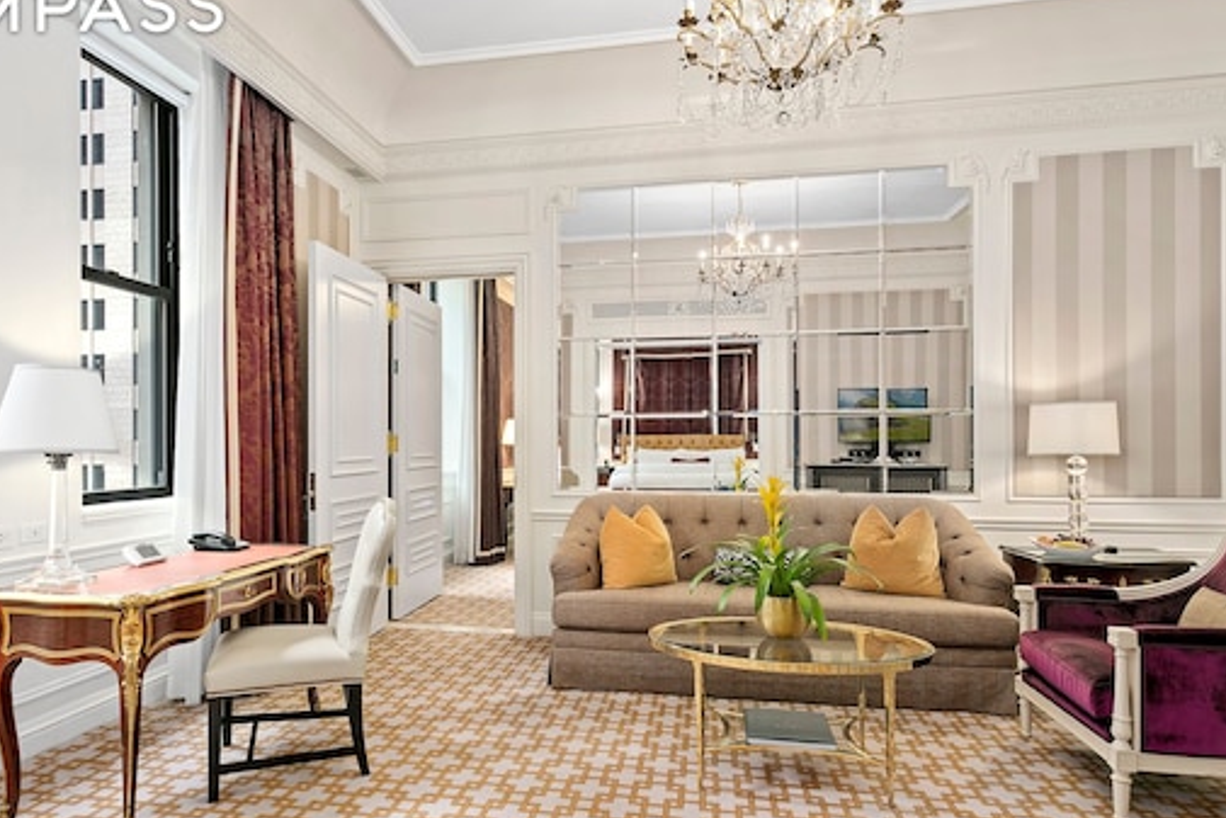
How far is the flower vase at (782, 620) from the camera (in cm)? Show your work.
Endpoints: (757, 619), (806, 619)
Real size ≈ 18.7 cm
Apparent size = 806 - 757 = 49 px
Focal length ≈ 840 px
Depth = focal length * real size / apparent size = 840 * 18.7 / 49 = 320.6 cm
